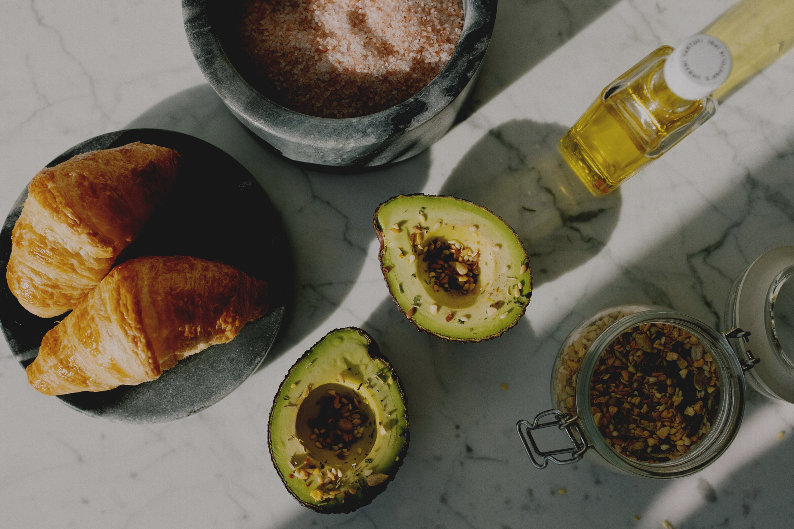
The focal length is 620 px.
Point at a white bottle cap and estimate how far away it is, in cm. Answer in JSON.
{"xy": [698, 66], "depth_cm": 26.1}
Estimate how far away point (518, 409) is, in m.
0.38
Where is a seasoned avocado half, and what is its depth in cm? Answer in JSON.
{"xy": [339, 424], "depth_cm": 34.4}
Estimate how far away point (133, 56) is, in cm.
40.0
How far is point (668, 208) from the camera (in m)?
0.39
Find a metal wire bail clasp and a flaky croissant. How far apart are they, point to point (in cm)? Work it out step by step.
Metal wire bail clasp: pixel (552, 454), depth: about 31.9 cm
Flaky croissant: pixel (146, 323), depth: about 30.4 cm
Difference in the image plane: about 21.5 cm
Depth difference = 31.9 - 30.4 = 1.5 cm
Total distance = sqrt(difference in the image plane^2 + depth difference^2) = sqrt(21.5^2 + 1.5^2) = 21.6 cm
